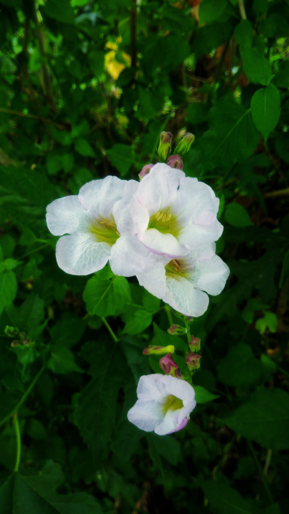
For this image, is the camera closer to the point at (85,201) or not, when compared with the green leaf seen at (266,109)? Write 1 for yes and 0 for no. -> 1
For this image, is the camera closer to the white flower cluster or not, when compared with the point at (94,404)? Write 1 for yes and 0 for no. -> 1
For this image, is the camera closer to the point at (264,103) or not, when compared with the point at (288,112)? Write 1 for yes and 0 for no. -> 1
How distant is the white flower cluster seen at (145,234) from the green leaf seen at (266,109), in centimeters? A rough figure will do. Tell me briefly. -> That's roughly 10 centimetres.
